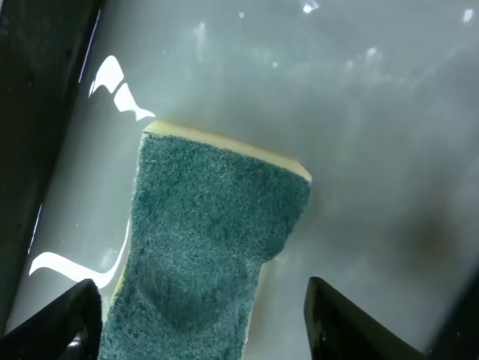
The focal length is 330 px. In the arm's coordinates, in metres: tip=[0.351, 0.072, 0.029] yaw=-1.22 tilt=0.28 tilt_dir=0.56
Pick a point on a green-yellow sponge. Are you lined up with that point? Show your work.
Green-yellow sponge: pixel (212, 230)
Spot straight below the gripper: (201, 281)
Error right in the picture ~ 0.003 m
Error up in the picture ~ 0.017 m
Picture right, in the arm's axes = (cos(yaw), sin(yaw)) = (cos(-1.22), sin(-1.22)) = (0.344, -0.939)
Picture up, in the arm's axes = (-sin(yaw), cos(yaw)) = (0.939, 0.344)
Move = error right * picture right + error up * picture up = 0.003 * (0.344, -0.939) + 0.017 * (0.939, 0.344) = (0.017, 0.003) m
Goal = tip + move = (0.351, 0.072) + (0.017, 0.003) = (0.368, 0.075) m
Distance to move = sqrt(0.017**2 + 0.003**2) = 0.017 m
Lined up (within 0.02 m)? 0.017 < 0.02, so yes
